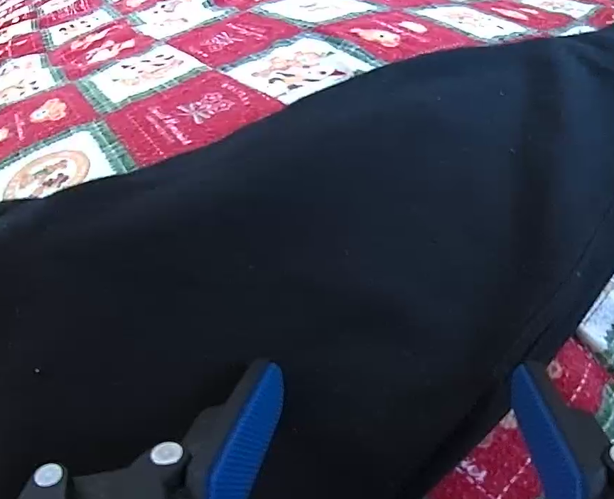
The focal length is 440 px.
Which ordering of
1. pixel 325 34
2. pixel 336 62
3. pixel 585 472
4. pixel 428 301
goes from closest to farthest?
1. pixel 585 472
2. pixel 428 301
3. pixel 336 62
4. pixel 325 34

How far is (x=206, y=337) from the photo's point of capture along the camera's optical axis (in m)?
0.120

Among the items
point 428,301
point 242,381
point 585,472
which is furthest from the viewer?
point 428,301

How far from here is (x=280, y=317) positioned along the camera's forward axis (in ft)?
0.416

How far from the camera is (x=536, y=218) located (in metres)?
0.156

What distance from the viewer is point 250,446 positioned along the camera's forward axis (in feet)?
0.299

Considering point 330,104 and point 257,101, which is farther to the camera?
point 257,101

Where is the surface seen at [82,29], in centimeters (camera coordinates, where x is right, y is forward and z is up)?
(-26.4, 39.6, 24.0)

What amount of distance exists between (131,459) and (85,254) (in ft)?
0.203

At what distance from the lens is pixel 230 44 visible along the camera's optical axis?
305mm

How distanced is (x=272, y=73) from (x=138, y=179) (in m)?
0.146

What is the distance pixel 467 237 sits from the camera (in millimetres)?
150

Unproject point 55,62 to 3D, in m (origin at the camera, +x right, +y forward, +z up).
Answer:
(-0.243, 0.329, 0.169)

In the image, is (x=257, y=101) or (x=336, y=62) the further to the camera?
(x=336, y=62)

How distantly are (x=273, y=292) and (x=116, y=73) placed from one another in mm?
252

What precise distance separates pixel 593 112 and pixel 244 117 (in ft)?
0.650

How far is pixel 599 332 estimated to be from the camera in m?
0.140

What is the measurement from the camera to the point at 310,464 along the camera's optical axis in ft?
0.347

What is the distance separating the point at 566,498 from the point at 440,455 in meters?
0.054

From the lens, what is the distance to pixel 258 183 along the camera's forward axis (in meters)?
0.151

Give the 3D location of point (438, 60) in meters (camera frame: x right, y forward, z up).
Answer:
(0.071, 0.224, 0.109)

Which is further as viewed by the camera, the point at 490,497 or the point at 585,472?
the point at 490,497

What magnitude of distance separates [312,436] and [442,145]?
0.129 metres
